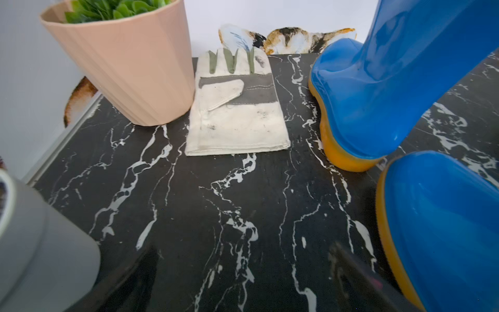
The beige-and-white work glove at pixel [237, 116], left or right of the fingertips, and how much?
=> Left by 9 millimeters.
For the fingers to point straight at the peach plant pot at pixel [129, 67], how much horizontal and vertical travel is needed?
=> Left by 114 millimeters, up by 80 millimeters.
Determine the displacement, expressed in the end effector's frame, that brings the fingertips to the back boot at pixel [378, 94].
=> Right by 107 millimeters, up by 64 millimeters, forward by 80 millimeters.
